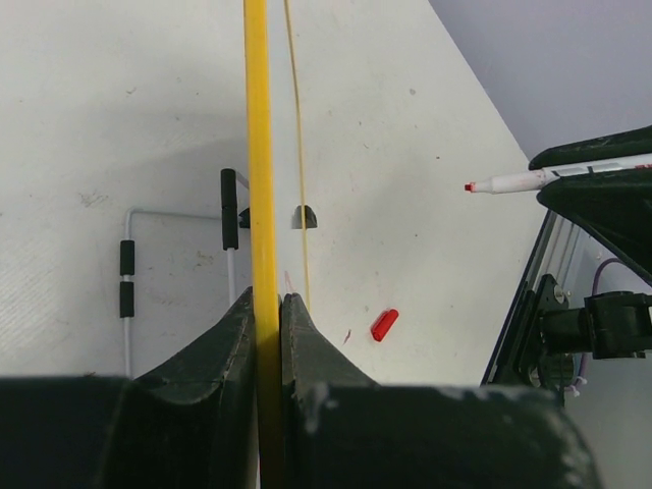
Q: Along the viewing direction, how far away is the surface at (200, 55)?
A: 407 millimetres
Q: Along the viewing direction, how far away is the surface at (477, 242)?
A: 627 millimetres
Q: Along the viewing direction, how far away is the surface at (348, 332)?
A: 443 millimetres
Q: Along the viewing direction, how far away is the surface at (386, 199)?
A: 528 millimetres
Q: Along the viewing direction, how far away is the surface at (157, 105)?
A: 366 millimetres
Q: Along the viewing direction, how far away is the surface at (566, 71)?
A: 714 millimetres
